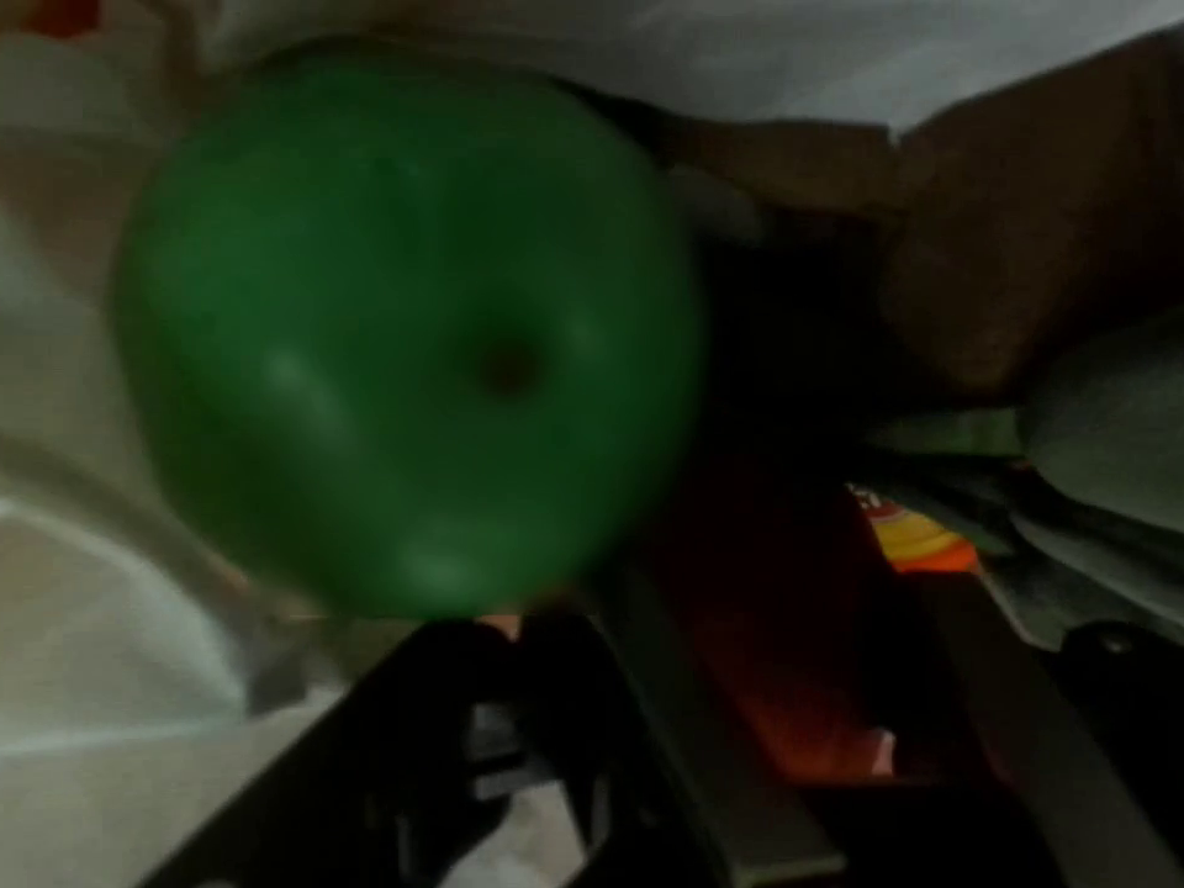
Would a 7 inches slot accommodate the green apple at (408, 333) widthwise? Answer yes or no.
Yes

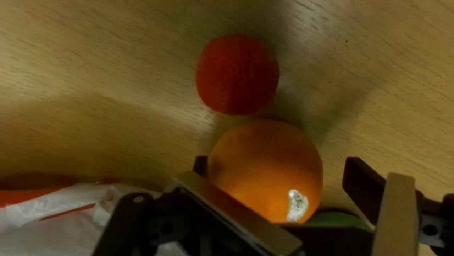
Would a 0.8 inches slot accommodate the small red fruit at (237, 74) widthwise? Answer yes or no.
No

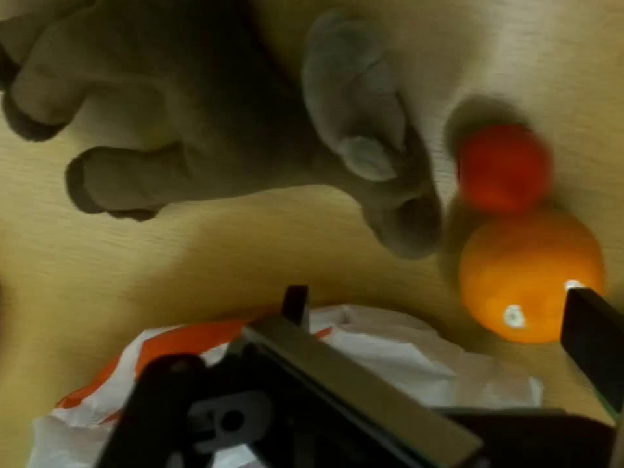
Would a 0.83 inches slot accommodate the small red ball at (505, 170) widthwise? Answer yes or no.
No

